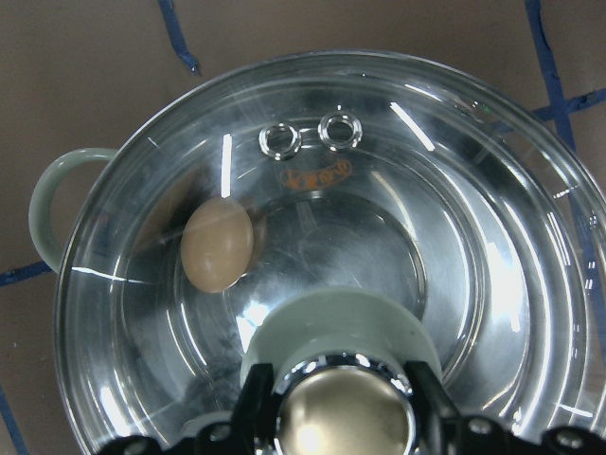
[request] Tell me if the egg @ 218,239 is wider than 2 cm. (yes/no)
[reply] Yes
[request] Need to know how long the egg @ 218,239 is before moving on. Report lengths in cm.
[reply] 5.1 cm
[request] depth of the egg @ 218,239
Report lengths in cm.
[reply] 22.3 cm
